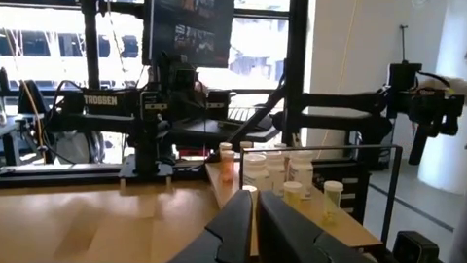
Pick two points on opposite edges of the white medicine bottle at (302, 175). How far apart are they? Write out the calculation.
True size ~ 4.2 cm
Endpoints: (288, 175), (312, 175)
Apparent size = 312 - 288 = 24 px
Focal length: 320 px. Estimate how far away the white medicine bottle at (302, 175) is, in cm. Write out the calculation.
Distance = focal length * true size / apparent size = 320 * 4.2 / 24 = 56.0 cm
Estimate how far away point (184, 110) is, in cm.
63.5
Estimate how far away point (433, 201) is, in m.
2.510
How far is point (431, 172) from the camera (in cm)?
279.3
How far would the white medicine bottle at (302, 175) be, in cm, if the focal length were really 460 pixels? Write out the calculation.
Distance = focal length * true size / apparent size = 460 * 4.2 / 24 = 80.5 cm
